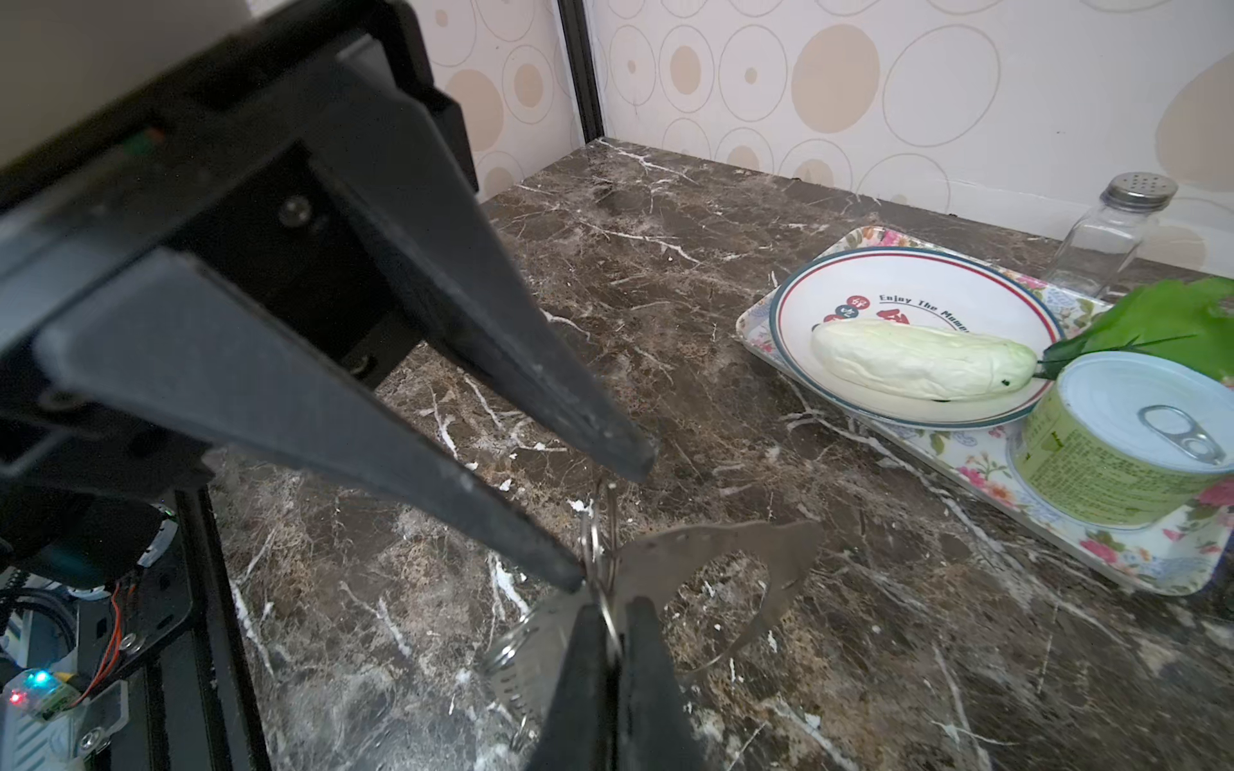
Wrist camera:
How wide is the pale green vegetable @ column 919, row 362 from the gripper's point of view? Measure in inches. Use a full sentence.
To fit around the pale green vegetable @ column 919, row 362, the fingers should spread 1.8 inches.
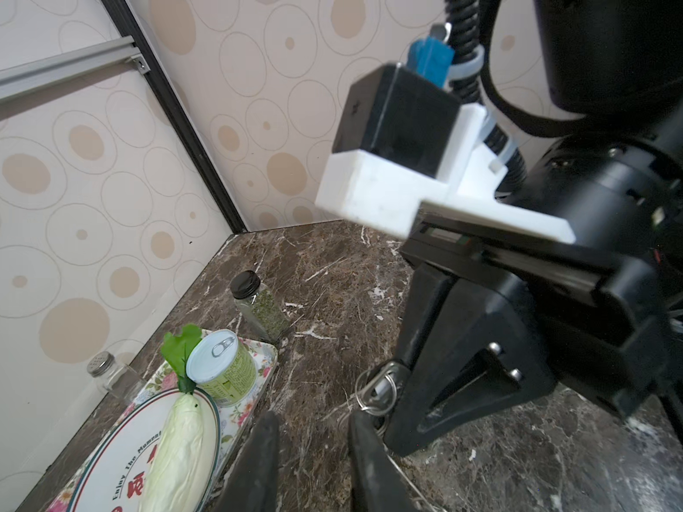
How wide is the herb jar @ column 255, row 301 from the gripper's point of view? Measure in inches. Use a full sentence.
To fit around the herb jar @ column 255, row 301, the fingers should spread 2.0 inches.
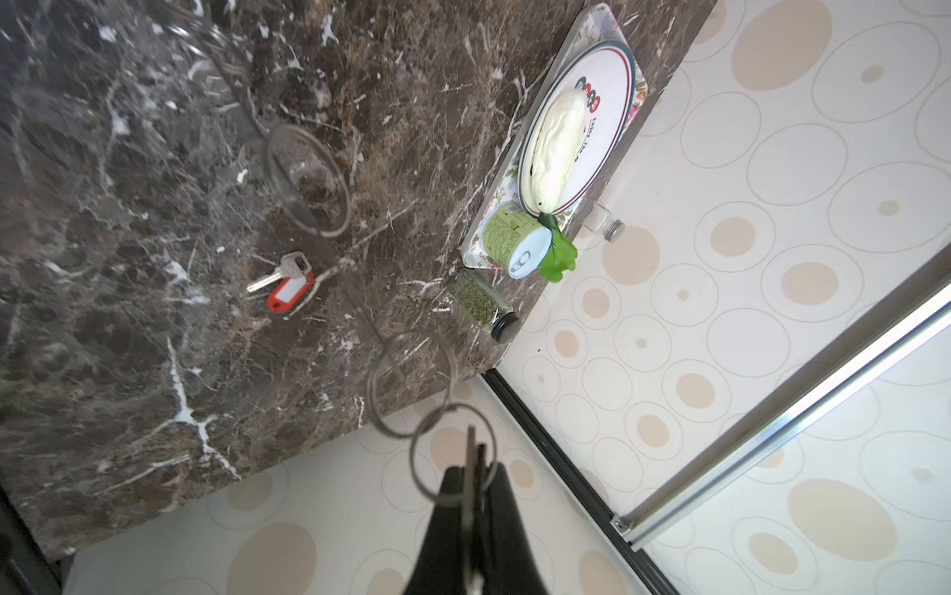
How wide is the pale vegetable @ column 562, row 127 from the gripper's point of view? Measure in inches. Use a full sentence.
To fit around the pale vegetable @ column 562, row 127, the fingers should spread 1.8 inches.
